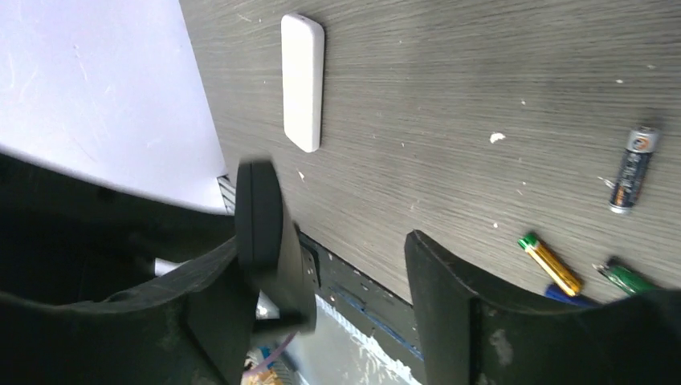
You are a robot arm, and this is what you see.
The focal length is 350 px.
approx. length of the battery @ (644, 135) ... 4.5 cm
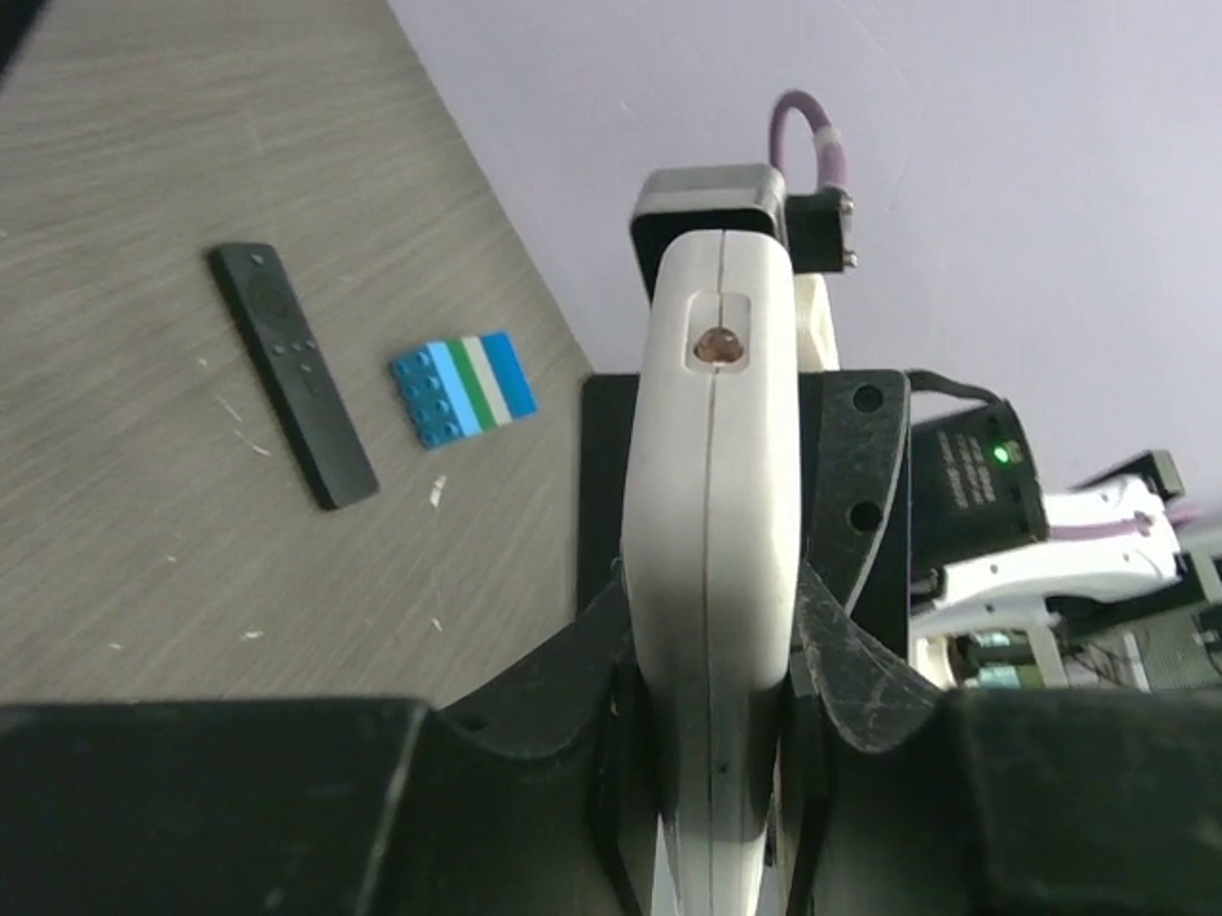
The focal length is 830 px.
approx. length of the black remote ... 14.9 cm
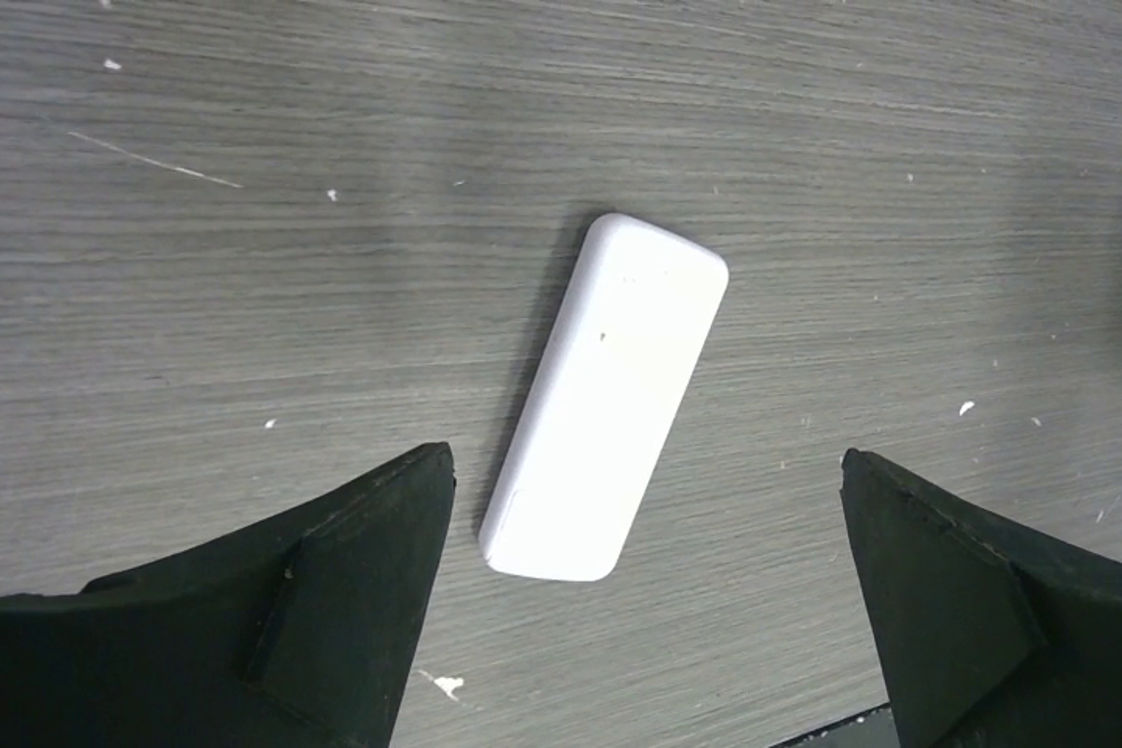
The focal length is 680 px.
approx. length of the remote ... 13.2 cm
